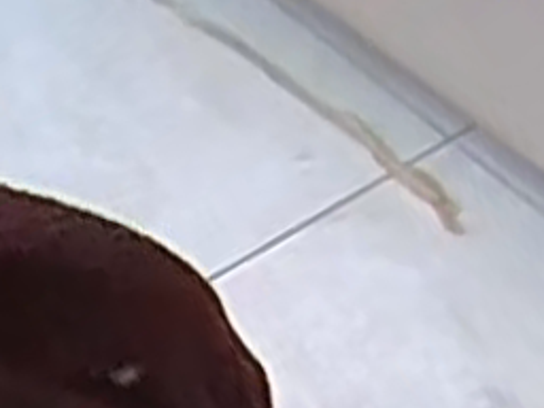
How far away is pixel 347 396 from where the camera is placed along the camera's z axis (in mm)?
730

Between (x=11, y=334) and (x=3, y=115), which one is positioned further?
(x=3, y=115)

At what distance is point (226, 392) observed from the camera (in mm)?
437

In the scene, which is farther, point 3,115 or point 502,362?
point 3,115

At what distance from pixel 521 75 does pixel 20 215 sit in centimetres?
40.3

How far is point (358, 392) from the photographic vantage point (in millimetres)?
733

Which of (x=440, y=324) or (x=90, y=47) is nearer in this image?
(x=440, y=324)

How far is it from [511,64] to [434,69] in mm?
64

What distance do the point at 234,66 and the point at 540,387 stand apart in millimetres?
271

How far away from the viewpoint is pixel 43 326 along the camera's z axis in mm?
393

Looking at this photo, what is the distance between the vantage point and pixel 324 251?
0.794 meters

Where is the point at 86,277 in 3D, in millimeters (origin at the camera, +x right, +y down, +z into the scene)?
(-50, 20, 395)

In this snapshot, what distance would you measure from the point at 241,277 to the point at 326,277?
4.7 cm

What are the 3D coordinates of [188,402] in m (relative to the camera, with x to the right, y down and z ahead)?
(-0.024, 0.057, 0.423)

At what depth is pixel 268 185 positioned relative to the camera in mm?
829

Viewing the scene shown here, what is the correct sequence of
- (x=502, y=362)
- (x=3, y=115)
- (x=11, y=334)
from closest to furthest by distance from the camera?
(x=11, y=334) → (x=502, y=362) → (x=3, y=115)

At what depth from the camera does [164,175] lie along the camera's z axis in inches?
32.55

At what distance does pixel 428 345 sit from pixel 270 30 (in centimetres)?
25.4

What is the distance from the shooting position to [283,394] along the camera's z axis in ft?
2.385

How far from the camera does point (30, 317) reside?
389 millimetres

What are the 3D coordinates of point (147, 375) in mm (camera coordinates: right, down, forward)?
(-35, 48, 413)

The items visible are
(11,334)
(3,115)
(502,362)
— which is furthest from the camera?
(3,115)
